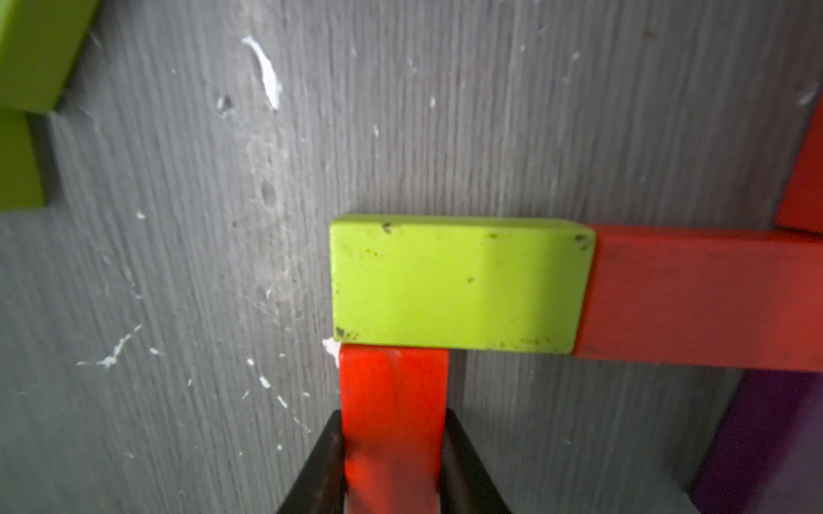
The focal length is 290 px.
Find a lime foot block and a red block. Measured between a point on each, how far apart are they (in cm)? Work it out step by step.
Lime foot block: pixel (444, 282), depth ~ 6.7 cm
Red block: pixel (392, 381), depth ~ 7.3 cm
Offset in the image plane ~ 2.7 cm
Depth offset = 7.3 - 6.7 = 0.6 cm
Total distance = sqrt(offset in the image plane**2 + depth offset**2) = sqrt(2.7**2 + 0.6**2) = 2.8 cm
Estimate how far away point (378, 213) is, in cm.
7.9
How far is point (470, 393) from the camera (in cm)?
9.2
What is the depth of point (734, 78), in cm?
6.5
